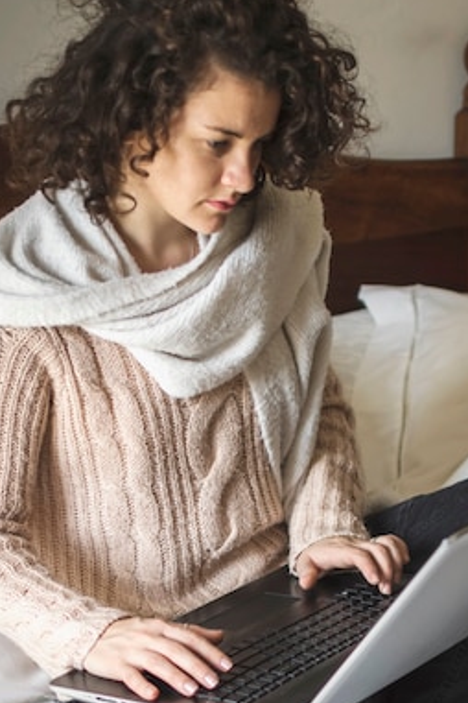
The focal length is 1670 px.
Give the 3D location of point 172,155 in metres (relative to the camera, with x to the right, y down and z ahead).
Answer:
(-0.06, -0.18, 1.57)

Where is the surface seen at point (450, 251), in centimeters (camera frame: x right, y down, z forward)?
(34, -16, 262)

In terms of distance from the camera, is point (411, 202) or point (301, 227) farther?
point (411, 202)

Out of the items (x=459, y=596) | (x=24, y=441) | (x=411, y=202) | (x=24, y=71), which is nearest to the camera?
(x=459, y=596)

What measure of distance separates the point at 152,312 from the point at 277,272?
17 centimetres

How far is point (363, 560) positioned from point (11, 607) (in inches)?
13.8

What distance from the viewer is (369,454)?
2.14 metres

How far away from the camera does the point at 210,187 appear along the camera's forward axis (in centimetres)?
157

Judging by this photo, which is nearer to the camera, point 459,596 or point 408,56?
point 459,596

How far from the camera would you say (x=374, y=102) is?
8.41 ft

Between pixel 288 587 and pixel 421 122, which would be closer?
pixel 288 587

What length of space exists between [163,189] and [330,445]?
37 cm

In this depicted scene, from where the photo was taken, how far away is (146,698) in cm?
134

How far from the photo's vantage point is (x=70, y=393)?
158 cm

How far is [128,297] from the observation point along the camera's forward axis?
1.57 m

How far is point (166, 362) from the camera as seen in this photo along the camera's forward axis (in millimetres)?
1606

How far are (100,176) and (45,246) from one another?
0.09 metres

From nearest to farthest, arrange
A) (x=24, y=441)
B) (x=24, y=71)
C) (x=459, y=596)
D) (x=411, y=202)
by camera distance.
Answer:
(x=459, y=596) < (x=24, y=441) < (x=24, y=71) < (x=411, y=202)

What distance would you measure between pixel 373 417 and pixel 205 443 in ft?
1.88

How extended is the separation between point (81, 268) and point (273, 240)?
8.8 inches

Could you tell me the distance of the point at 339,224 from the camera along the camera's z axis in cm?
246

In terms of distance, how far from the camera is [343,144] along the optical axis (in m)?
1.69

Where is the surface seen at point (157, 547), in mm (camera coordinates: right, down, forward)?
(-74, 189, 1611)
